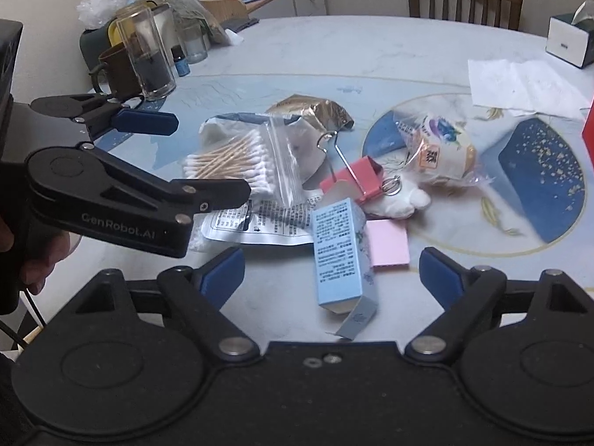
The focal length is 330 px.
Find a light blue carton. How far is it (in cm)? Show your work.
Position in the image: (346, 288)
Endpoints: (315, 273), (371, 265)
Span in pixels = √((371 − 315)² + (273 − 265)²) = 57 px
True span ≈ 3.6 cm
Depth = focal length × true span / span in pixels = 330 × 3.6 / 57 = 20.8 cm
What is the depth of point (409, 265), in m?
0.237
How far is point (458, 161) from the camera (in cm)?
26.0
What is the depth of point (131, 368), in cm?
4.3
